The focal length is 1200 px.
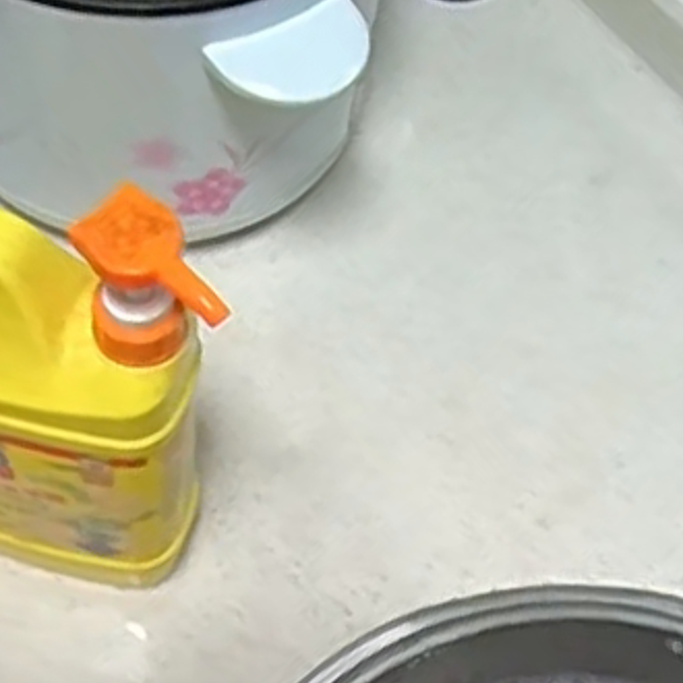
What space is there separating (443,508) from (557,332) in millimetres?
127

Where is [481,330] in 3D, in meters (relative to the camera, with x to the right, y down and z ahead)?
(0.075, -0.007, 0.656)

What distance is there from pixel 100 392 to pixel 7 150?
264 millimetres

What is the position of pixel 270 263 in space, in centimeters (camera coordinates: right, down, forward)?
(-4.0, -4.3, 66.4)

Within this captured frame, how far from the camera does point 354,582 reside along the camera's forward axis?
578 mm

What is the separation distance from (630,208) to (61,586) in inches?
15.81

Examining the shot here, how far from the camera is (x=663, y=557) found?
0.608m

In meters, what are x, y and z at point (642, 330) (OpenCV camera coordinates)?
(0.165, -0.007, 0.677)

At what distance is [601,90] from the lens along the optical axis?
0.775 meters

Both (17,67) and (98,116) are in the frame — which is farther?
(98,116)

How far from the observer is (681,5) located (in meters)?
0.750

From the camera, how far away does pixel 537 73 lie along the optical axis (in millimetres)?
779

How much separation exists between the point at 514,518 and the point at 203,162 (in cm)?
23.3

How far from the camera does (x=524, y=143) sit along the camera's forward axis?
751mm

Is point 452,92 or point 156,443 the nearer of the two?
point 156,443

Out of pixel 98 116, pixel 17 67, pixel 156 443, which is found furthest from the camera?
pixel 98 116

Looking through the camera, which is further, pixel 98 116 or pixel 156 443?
pixel 98 116

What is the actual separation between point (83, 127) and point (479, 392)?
255 mm

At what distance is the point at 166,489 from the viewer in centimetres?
47.1

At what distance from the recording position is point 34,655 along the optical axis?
0.541 metres

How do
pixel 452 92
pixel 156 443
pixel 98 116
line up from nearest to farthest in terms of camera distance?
1. pixel 156 443
2. pixel 98 116
3. pixel 452 92

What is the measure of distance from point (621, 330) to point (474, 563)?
165mm

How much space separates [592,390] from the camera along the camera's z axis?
2.133ft
